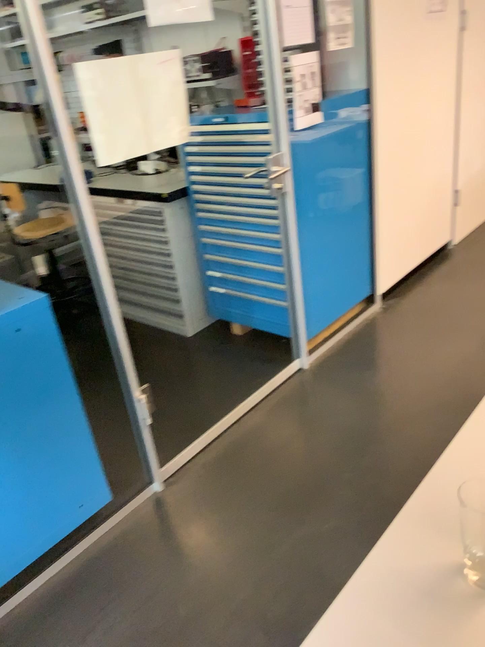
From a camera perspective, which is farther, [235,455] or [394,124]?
[394,124]

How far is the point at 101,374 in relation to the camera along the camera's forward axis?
3068 millimetres

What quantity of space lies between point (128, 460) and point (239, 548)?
2.27 ft

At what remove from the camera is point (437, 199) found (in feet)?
12.0

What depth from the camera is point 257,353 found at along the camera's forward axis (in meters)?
3.03

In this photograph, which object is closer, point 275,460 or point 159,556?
point 159,556

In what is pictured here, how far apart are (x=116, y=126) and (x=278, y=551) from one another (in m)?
1.48

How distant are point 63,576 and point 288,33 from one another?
225 centimetres

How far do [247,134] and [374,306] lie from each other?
1342mm

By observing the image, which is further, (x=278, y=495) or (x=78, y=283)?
(x=78, y=283)

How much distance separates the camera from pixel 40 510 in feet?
5.93

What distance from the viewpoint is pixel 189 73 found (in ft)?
10.1

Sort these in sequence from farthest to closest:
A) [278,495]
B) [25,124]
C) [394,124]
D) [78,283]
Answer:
[25,124], [78,283], [394,124], [278,495]

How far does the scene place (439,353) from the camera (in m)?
2.74

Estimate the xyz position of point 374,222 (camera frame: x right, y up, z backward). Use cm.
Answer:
(76, 54, -306)

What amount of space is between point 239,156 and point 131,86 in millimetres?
1029

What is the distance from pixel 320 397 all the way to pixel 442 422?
562 millimetres

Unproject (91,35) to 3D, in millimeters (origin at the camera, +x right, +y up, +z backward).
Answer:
(-1082, 2022, -3861)

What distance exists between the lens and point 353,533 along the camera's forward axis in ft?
5.99

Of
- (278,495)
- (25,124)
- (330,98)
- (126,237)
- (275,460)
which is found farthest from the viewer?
(25,124)

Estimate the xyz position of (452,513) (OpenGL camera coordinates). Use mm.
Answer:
(372, -346, -946)

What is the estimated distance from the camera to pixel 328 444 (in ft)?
7.38

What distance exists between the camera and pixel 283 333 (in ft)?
9.98
